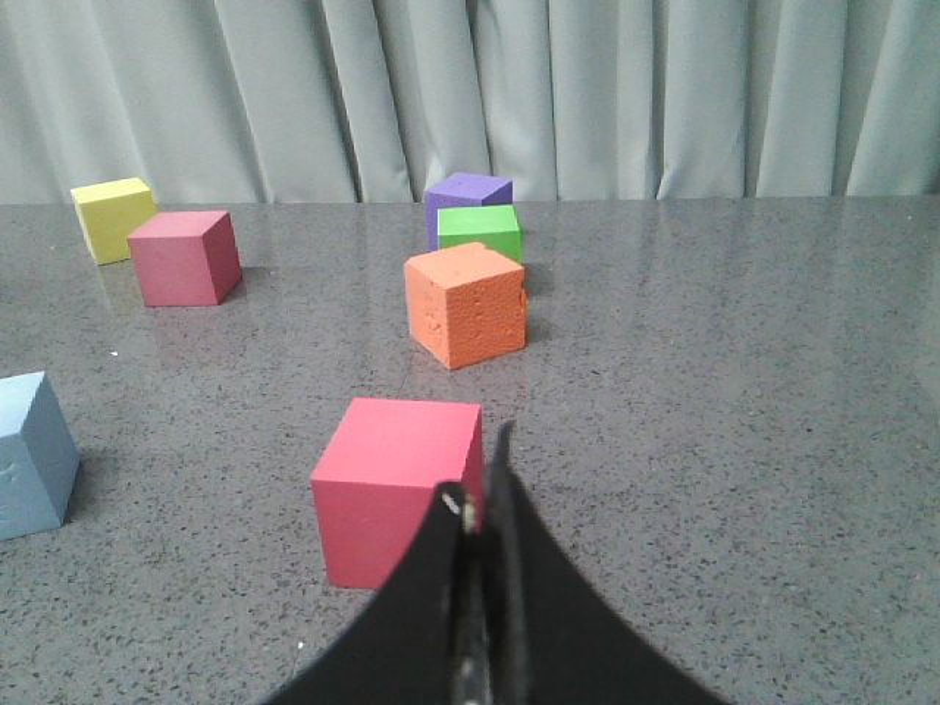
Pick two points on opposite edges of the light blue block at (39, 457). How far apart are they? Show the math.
Physical span ≈ 8.1 cm
Endpoints: (39, 372), (39, 530)
Apparent span = 530 − 372 = 158 px
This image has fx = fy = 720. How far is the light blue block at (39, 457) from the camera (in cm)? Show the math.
Distance from the camera = focal length × physical span / apparent span = 720 × 8.1 / 158 = 36.9 cm
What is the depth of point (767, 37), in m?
0.688
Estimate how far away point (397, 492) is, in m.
0.288
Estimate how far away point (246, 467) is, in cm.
39.9
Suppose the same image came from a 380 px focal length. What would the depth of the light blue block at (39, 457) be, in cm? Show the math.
Distance from the camera = focal length × physical span / apparent span = 380 × 8.1 / 158 = 19.5 cm
